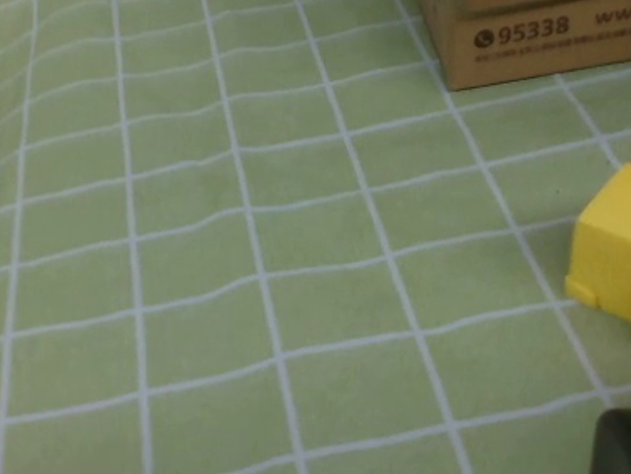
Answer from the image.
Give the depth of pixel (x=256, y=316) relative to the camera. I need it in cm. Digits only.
36.8
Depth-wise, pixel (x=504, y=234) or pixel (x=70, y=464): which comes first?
pixel (x=70, y=464)
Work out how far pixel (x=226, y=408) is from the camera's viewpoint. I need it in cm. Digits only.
33.8
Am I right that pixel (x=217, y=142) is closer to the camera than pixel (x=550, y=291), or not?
no
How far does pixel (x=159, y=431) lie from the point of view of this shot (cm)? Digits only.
33.4
